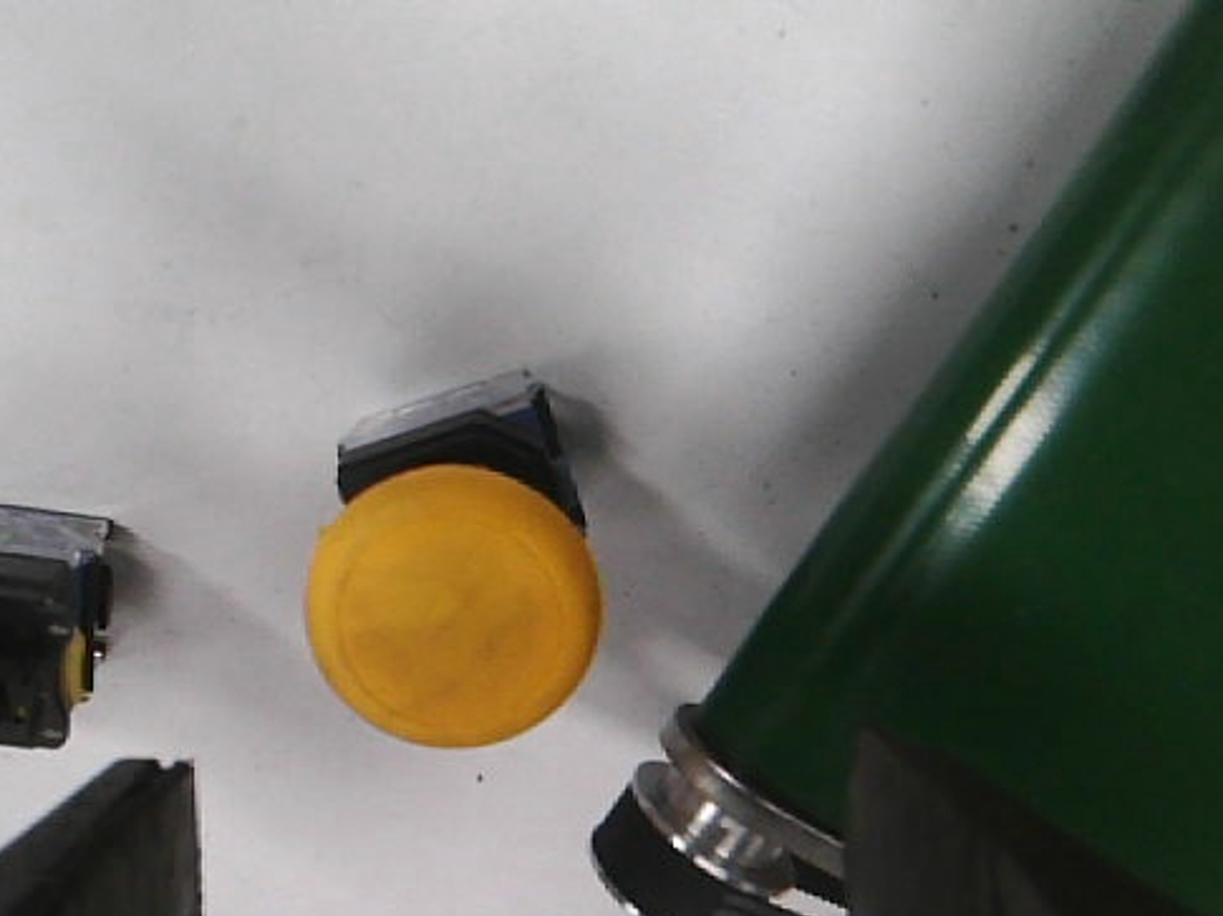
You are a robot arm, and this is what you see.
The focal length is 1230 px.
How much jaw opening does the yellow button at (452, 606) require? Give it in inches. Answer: I'd say 1.5 in.
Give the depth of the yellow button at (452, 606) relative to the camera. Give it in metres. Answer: Roughly 0.157 m.
